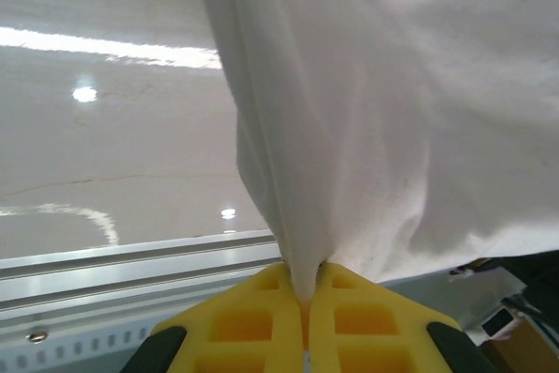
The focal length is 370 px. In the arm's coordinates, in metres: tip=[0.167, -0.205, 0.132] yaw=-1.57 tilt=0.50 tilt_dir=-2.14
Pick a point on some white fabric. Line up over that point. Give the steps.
White fabric: at (411, 62)
Spot straight below the gripper: (200, 75)
Offset right in the picture ≈ 0.106 m
Offset up in the picture ≈ -0.008 m, after correcting for the viewing angle (in raw pixels, the point is above the landing spot)
Picture right, in the arm's axes = (cos(yaw), sin(yaw)) = (cos(-1.57), sin(-1.57)) = (0.001, -1.000)
Picture up, in the arm's axes = (-sin(yaw), cos(yaw)) = (1.000, 0.001)
Move = offset right × picture right + offset up × picture up = 0.106 × (0.001, -1.000) + (-0.008) × (1.000, 0.001) = (-0.008, -0.106) m
New position = tip + move = (0.167, -0.205) + (-0.008, -0.106) = (0.159, -0.311) m
Distance to move = √((-0.008)² + (-0.106)²) = 0.106 m
Lined up before moving (within 0.02 m)? 0.106 ≥ 0.02, so no
